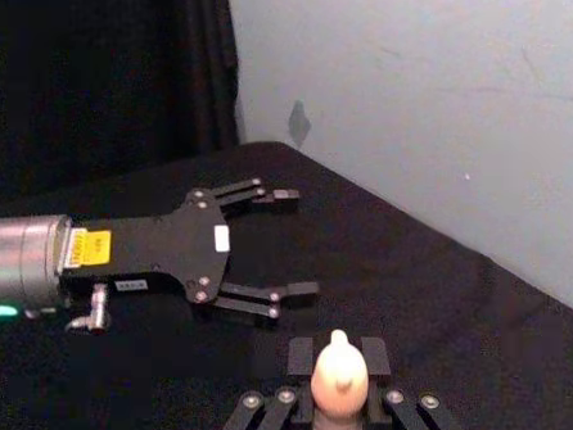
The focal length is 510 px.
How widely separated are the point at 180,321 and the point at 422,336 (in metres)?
0.209

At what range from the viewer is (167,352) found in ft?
1.389

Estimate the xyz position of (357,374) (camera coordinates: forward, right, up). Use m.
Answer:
(0.136, 0.019, -0.042)

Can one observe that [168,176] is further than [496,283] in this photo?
Yes

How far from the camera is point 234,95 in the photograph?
3.070ft

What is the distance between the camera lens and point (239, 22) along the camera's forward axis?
84.1cm

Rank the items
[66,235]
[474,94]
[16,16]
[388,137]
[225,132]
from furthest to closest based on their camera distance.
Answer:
[225,132] > [16,16] > [388,137] > [474,94] > [66,235]

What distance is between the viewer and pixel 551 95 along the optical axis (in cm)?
38.9

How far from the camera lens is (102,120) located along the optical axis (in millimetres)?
869

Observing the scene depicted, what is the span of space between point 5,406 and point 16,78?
1.876 ft

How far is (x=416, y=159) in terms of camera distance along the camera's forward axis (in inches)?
21.95

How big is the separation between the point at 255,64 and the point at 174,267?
60.4 cm

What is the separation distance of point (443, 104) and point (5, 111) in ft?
2.177

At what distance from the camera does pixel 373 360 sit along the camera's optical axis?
14.6 cm

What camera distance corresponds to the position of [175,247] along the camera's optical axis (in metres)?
0.312

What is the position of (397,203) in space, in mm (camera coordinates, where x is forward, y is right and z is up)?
(613, 136, 14)

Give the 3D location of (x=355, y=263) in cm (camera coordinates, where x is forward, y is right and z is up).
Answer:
(51.0, 7.0, -4.9)

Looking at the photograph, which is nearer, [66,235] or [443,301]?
[66,235]

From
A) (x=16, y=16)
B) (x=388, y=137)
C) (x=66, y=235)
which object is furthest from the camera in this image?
(x=16, y=16)

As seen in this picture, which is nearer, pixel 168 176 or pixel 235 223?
pixel 235 223

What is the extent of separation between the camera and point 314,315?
17.60 inches

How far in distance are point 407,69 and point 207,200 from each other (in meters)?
0.300

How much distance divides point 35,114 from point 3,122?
1.84 inches
